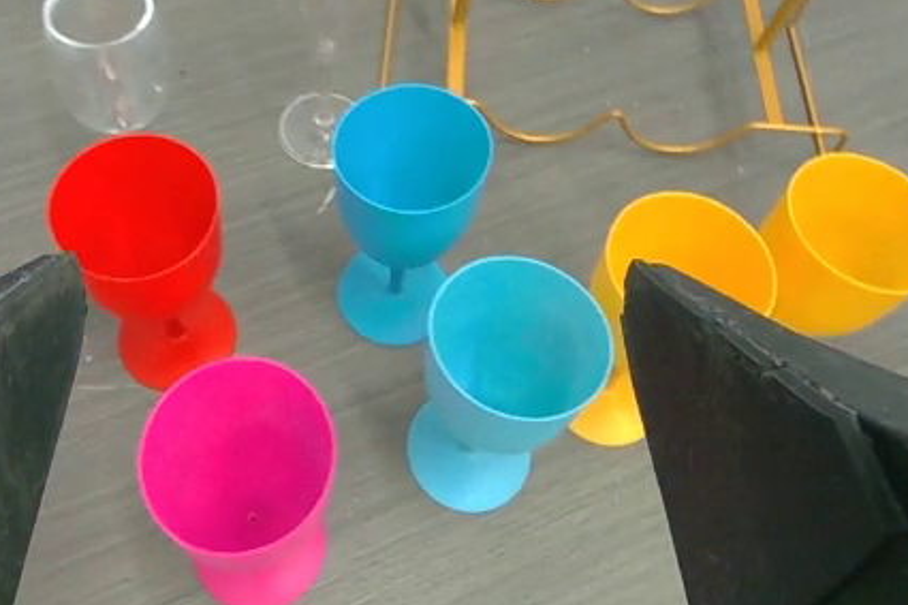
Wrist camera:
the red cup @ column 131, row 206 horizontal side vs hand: left
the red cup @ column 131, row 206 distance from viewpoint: 50.6 cm
